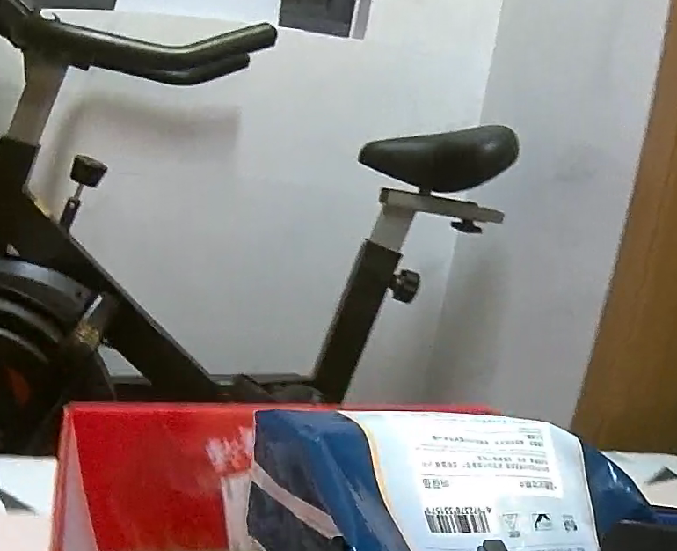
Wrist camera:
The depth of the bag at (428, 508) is 155 millimeters.
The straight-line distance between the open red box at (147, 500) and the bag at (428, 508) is 302 millimeters.
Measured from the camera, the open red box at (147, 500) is 402 millimeters away.
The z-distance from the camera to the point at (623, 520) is 191 millimeters.
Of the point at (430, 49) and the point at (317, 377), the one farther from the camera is the point at (430, 49).
